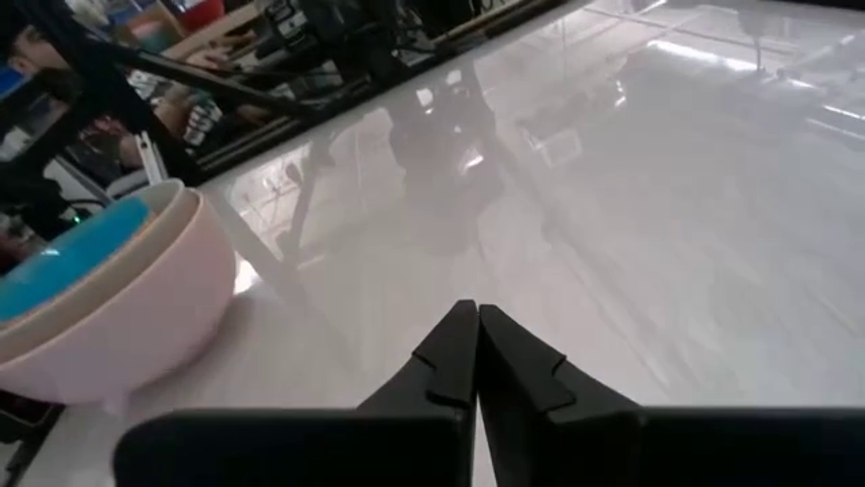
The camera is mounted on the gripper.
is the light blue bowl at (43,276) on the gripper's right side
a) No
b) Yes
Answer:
a
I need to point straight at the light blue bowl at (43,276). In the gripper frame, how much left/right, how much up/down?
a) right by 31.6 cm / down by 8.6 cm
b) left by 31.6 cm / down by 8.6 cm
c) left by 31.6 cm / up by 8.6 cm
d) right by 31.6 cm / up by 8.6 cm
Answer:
b
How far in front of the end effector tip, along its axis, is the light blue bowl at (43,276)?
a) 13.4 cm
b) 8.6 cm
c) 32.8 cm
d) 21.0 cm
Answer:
d
